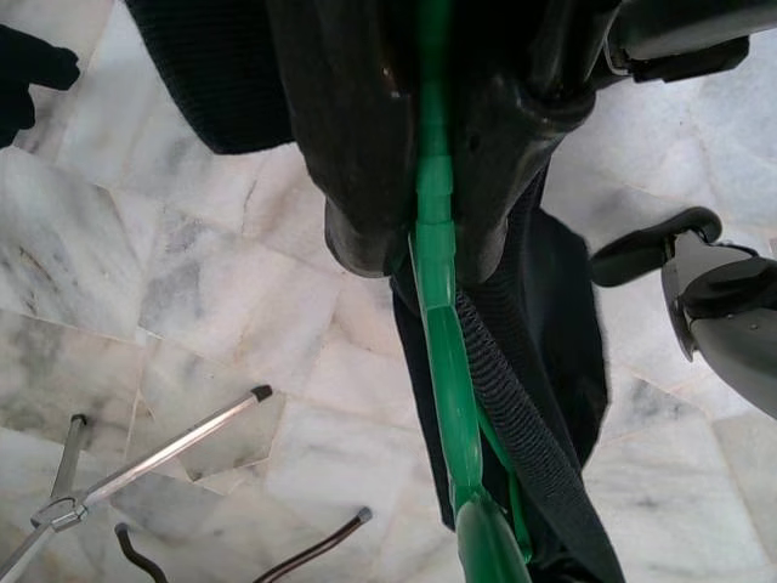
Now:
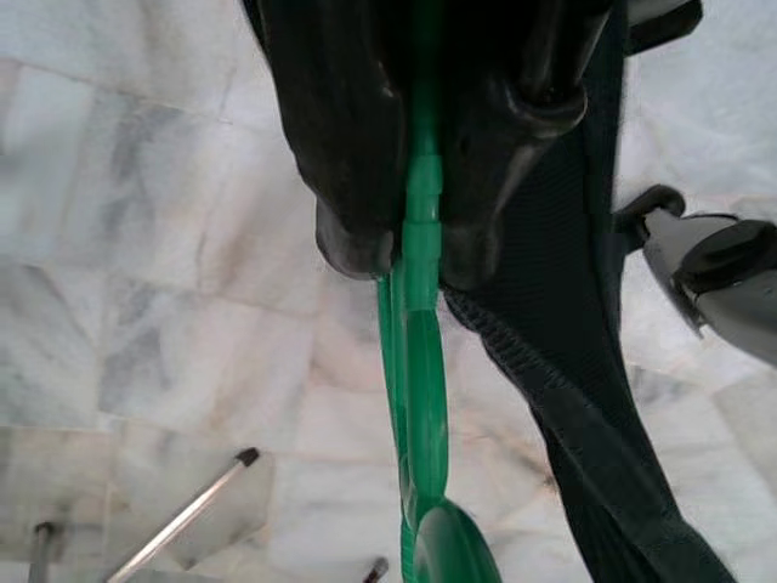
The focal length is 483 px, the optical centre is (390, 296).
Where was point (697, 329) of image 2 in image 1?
[691, 353]
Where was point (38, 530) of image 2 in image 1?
[74, 419]
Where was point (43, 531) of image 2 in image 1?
[78, 421]
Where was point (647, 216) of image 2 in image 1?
[678, 237]
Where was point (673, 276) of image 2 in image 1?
[678, 298]
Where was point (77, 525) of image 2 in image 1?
[106, 422]
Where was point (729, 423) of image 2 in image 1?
[723, 452]
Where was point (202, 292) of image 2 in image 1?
[244, 235]
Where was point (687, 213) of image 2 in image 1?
[719, 239]
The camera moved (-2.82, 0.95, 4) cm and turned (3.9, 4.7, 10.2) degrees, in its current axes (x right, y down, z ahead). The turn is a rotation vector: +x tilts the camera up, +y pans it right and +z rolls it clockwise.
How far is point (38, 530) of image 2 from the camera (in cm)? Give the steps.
In image 1: (74, 419)
Lens distortion: small
Without the rotation = (74, 419) rotated by (-3.9, -4.7, -10.2) degrees = (38, 526)
Shift in y = 526 - 530 = -4 px, too small to triangulate
Depth ≈ 90.8 cm
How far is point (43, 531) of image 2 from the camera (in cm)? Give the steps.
In image 1: (78, 421)
Lens distortion: small
Without the rotation = (78, 421) rotated by (-3.9, -4.7, -10.2) degrees = (43, 527)
Shift in y = 527 - 531 = -4 px, too small to triangulate
Depth ≈ 90.0 cm
